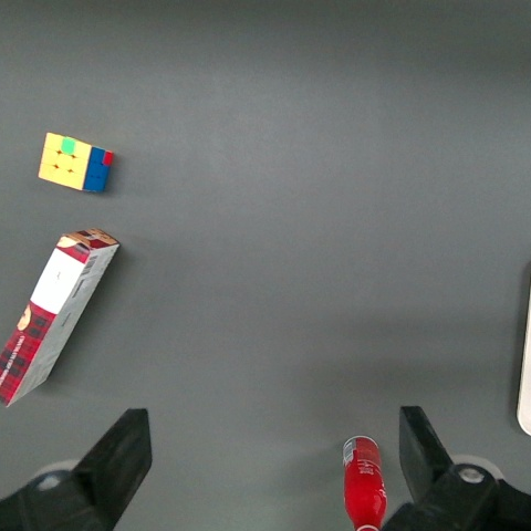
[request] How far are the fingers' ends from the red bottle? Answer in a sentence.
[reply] The distance separating the red bottle from the fingertips is 0.392 meters.
